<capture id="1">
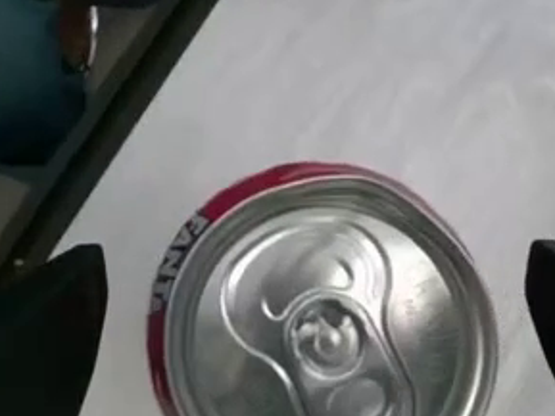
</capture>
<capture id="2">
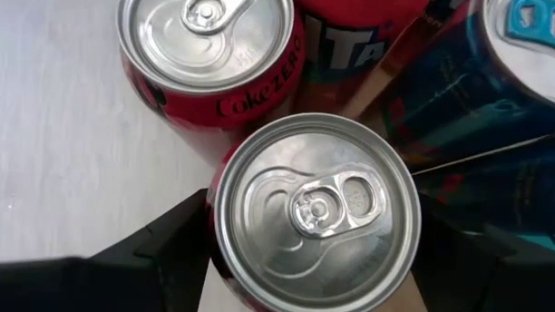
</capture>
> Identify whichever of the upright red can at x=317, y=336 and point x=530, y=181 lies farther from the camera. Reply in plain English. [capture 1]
In terms of distance to the camera, between the upright red can at x=317, y=336 and point x=530, y=181 the larger belongs to point x=530, y=181.
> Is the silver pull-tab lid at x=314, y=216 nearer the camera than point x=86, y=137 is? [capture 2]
yes
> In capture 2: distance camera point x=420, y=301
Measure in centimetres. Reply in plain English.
The distance between the camera and point x=420, y=301 comes out to 19.7 cm.
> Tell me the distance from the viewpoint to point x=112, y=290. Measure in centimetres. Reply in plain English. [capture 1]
The camera depth at point x=112, y=290 is 22.2 cm.
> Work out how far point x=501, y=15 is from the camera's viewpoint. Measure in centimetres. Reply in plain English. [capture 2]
The camera depth at point x=501, y=15 is 8.3 cm.
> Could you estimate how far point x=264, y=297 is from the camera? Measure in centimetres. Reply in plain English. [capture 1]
Measured from the camera, point x=264, y=297 is 10.4 cm away.
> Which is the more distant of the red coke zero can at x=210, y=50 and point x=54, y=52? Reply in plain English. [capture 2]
As for the red coke zero can at x=210, y=50 and point x=54, y=52, the farther away is point x=54, y=52.
